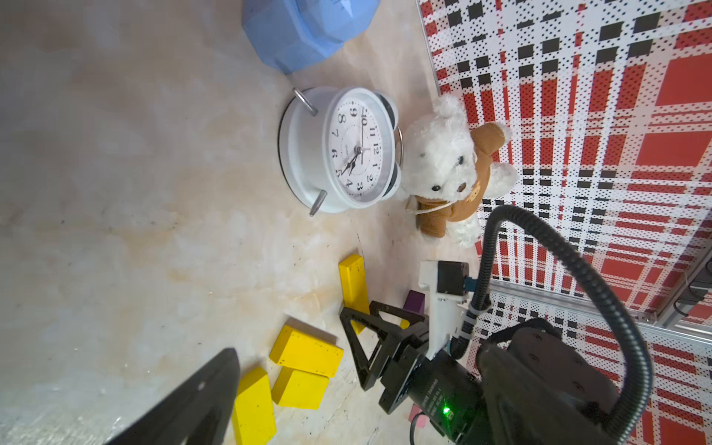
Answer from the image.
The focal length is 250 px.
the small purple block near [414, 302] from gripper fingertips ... 14 in
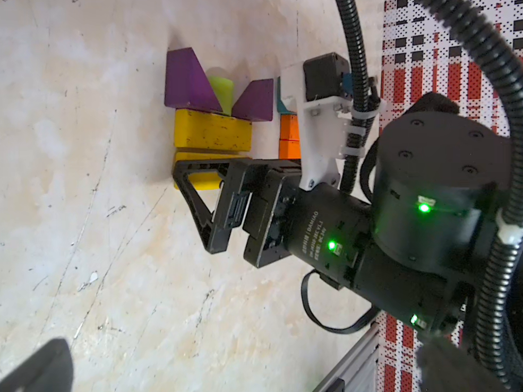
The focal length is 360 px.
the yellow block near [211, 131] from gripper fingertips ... 9 in
